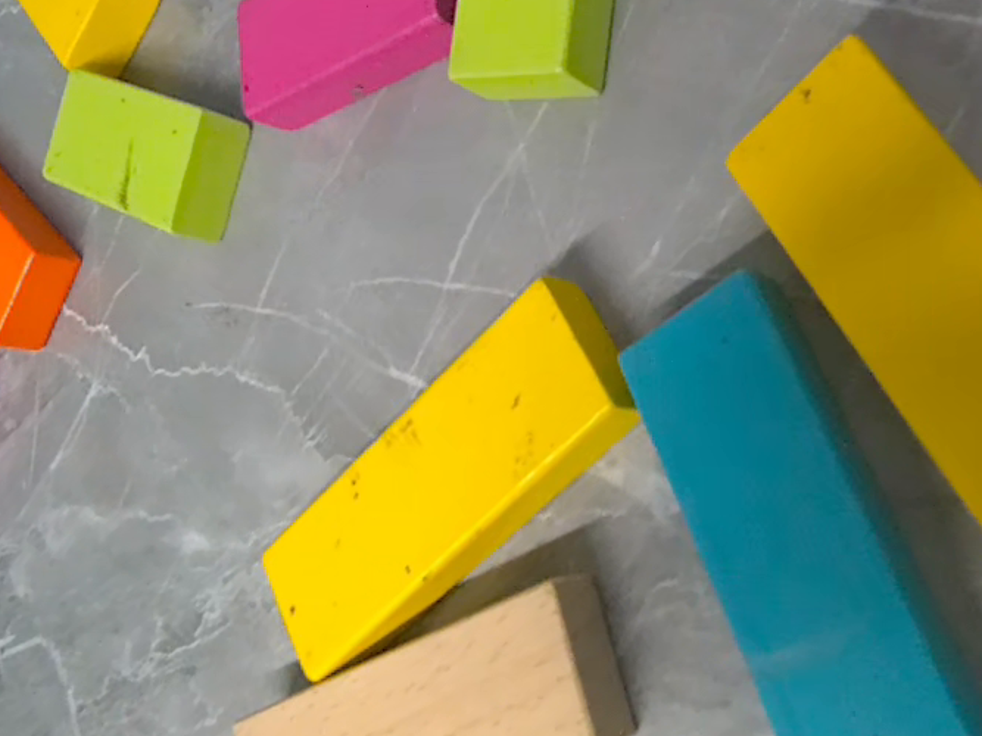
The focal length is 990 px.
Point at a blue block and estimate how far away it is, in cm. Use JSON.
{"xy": [816, 583], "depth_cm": 15.5}
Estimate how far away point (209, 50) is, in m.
0.264
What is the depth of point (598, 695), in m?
0.178
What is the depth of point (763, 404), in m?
0.164
